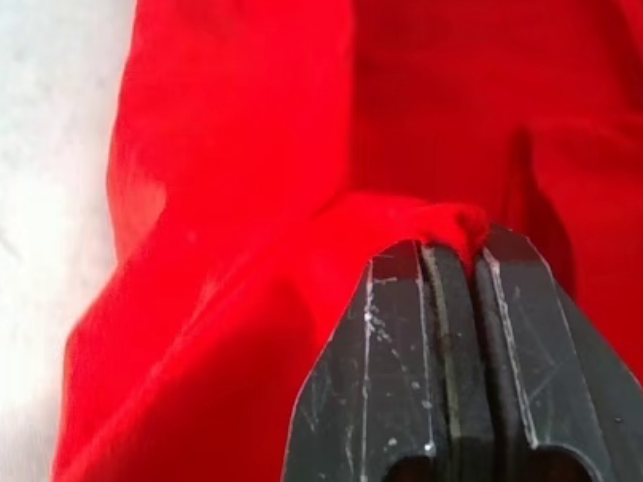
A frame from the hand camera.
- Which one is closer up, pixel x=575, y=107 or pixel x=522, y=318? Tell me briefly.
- For pixel x=575, y=107 versus pixel x=522, y=318, closer to the camera is pixel x=522, y=318.
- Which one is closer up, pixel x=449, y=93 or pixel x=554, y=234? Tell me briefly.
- For pixel x=449, y=93 versus pixel x=554, y=234, closer to the camera is pixel x=554, y=234.
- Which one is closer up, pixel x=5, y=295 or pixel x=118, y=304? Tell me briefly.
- For pixel x=5, y=295 versus pixel x=118, y=304, closer to the camera is pixel x=118, y=304.
